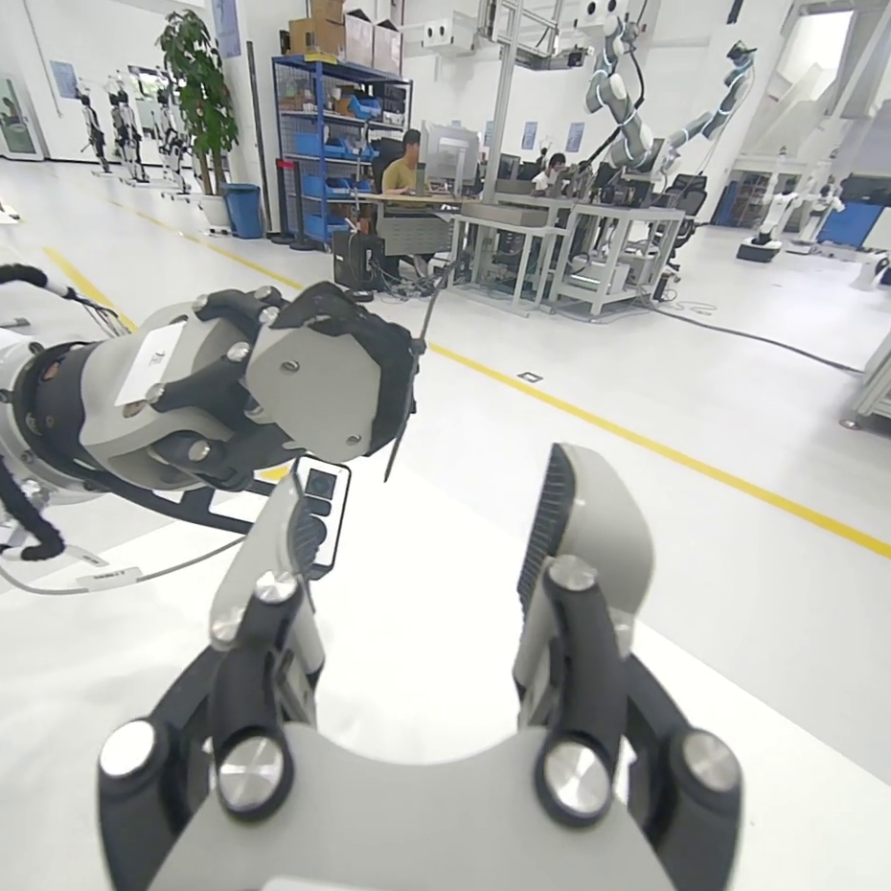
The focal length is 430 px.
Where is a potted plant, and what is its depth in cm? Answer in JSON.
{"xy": [192, 57], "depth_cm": 417.6}
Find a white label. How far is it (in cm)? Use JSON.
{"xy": [102, 581], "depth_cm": 39.0}
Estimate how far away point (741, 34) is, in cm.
457.9
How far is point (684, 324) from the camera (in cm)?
374.4
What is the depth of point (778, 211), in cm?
529.0
